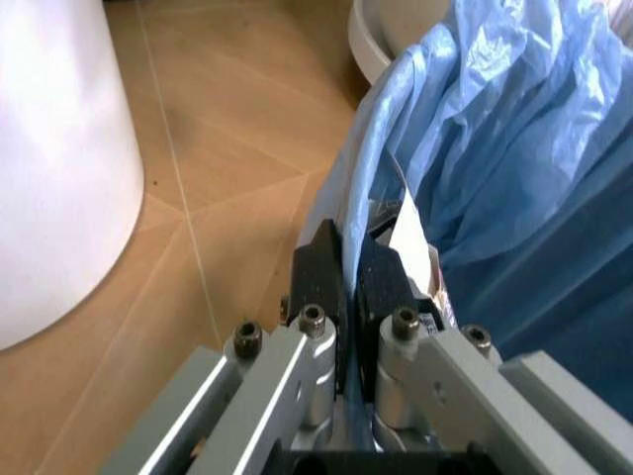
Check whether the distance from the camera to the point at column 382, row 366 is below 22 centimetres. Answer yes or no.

Yes.

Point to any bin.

column 495, row 199

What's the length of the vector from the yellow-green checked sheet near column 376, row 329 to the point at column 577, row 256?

No yellow-green checked sheet visible.

